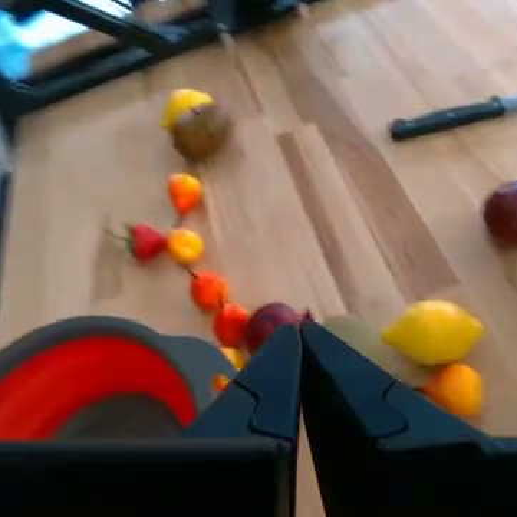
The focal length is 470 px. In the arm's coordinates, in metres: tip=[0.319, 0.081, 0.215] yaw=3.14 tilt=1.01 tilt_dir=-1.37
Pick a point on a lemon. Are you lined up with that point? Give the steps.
Lemon: pixel (432, 331)
Where the gripper would land if it went straight down: (388, 493)
Offset right in the image ≈ 0.045 m
Offset up in the image ≈ 0.090 m
Image right, in the arm's axes = (cos(yaw), sin(yaw)) = (cos(3.14), sin(3.14)) = (-1.000, 0.002)
Image up, in the arm's axes = (-sin(yaw), cos(yaw)) = (-0.002, -1.000)
Move = offset right × image right + offset up × image up = 0.045 × (-1.000, 0.002) + 0.090 × (-0.002, -1.000) = (-0.045, -0.090) m
Target = tip + move = (0.319, 0.081) + (-0.045, -0.090) = (0.274, -0.009) m
Distance to move = √((-0.045)² + (-0.090)²) = 0.101 m
Lined up (within 0.02 m)? 0.101 ≥ 0.02, so no
